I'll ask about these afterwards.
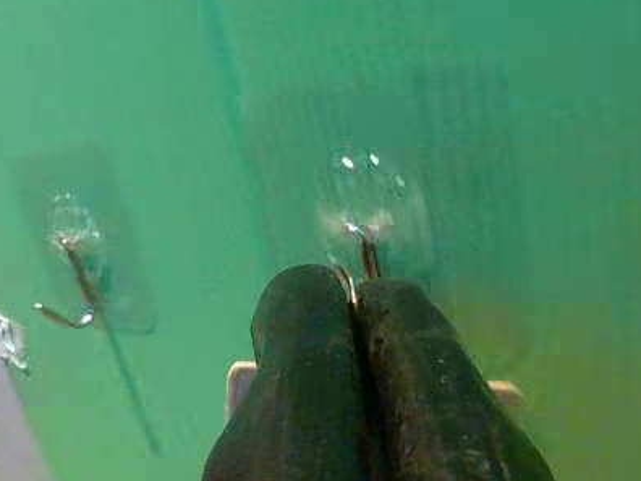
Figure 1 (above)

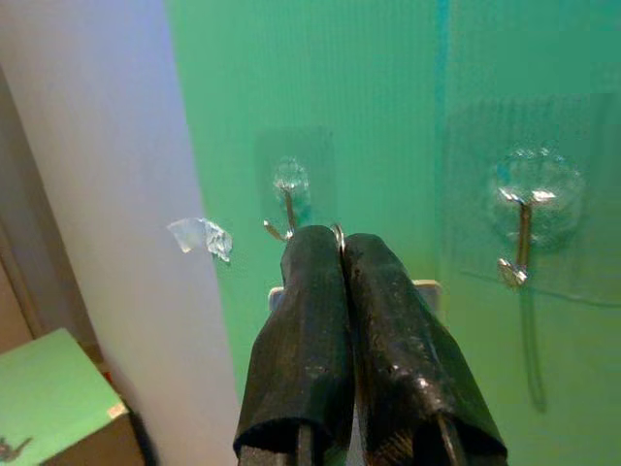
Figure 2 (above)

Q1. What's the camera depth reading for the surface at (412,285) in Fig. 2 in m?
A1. It's 0.075 metres away.

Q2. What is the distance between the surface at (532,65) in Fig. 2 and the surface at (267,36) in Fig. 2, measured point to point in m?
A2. Somewhere around 0.112 metres.

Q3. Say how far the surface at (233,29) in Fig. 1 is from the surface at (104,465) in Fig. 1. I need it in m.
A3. About 0.183 metres apart.

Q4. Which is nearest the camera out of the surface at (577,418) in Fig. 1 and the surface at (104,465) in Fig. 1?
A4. Looks like the surface at (577,418) in Fig. 1.

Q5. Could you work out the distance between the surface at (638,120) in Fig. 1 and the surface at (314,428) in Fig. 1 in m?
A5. Somewhere around 0.065 metres.

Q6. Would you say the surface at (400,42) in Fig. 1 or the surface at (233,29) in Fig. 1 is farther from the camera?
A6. The surface at (233,29) in Fig. 1 is further.

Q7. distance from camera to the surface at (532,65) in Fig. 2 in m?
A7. The surface at (532,65) in Fig. 2 sits about 0.105 metres away.

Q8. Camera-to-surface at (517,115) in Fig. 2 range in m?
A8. The depth is 0.111 metres.

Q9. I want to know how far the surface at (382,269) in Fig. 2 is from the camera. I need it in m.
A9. Maybe 0.077 metres.

